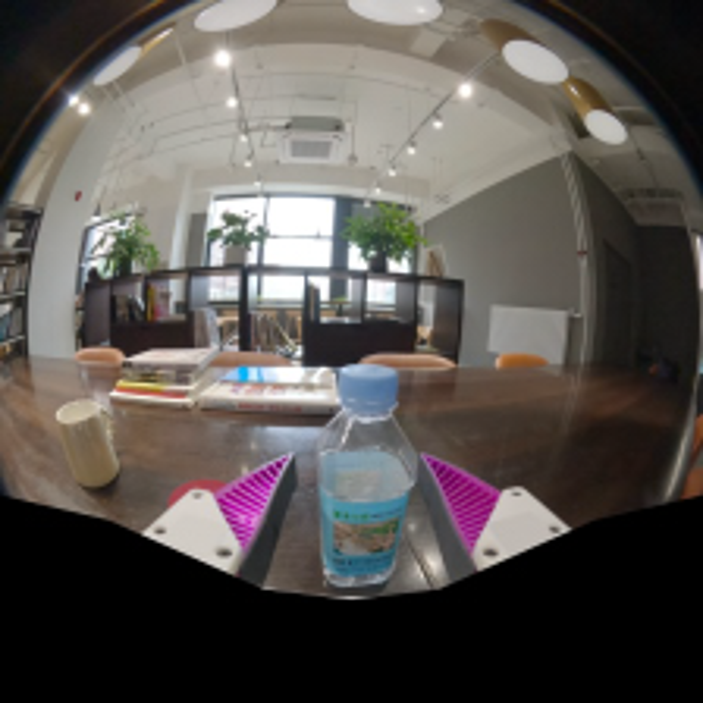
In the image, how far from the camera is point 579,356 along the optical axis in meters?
2.24

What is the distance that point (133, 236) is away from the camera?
1394 millimetres

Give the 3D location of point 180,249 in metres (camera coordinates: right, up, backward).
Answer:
(-3.997, 2.355, -5.141)

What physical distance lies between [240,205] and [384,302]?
430.0 centimetres

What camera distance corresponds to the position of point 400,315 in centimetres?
210.7

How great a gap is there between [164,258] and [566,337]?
7.19 meters

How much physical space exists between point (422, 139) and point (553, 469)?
5239 millimetres

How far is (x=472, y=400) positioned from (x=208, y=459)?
22.50 inches

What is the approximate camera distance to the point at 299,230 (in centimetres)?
598.5

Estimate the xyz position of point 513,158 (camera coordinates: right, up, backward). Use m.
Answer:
(2.469, 2.951, -2.817)

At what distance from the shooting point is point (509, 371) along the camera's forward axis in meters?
0.92

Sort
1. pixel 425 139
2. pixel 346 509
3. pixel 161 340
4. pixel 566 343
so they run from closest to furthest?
pixel 346 509, pixel 161 340, pixel 566 343, pixel 425 139

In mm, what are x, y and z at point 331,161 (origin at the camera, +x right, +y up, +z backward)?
(-314, 2804, -3357)

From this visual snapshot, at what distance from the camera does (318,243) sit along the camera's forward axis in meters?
6.12

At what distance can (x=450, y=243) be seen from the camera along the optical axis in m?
5.01

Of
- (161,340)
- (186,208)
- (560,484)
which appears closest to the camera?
(560,484)

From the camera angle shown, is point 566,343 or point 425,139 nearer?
point 566,343

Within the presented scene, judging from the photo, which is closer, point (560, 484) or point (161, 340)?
point (560, 484)

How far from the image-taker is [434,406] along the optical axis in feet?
1.88

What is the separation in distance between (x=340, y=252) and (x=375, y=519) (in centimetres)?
657.4

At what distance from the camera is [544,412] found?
19.91 inches

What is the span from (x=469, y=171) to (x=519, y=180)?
1.53m

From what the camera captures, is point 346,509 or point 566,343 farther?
point 566,343
